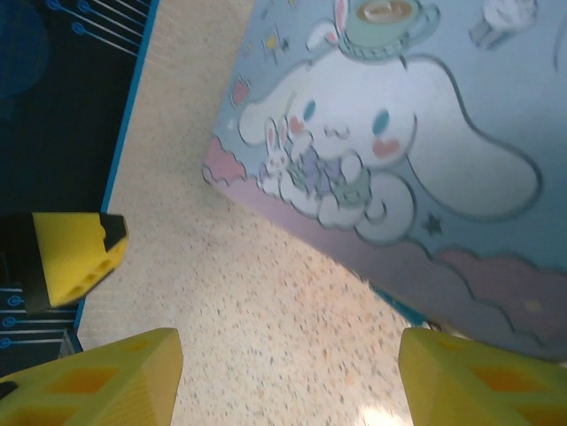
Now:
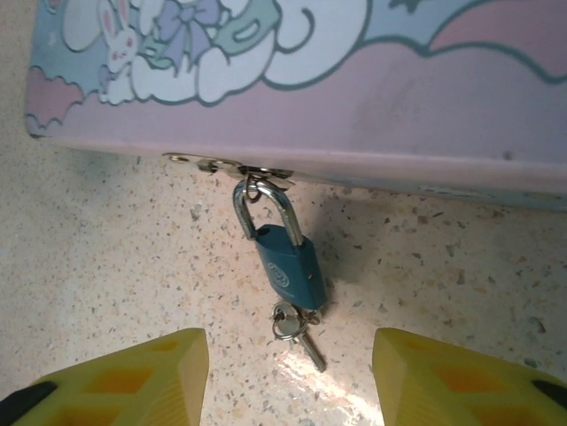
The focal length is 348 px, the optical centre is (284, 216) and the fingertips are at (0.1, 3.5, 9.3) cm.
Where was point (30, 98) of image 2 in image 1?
[209, 155]
